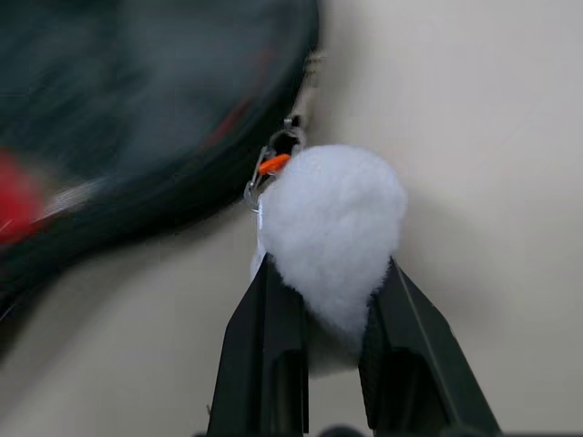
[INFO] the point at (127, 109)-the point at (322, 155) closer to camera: The point at (322, 155)
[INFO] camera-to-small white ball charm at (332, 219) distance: 6.6 cm
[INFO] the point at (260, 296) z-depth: 6.9 cm
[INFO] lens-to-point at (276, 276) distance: 7.1 cm
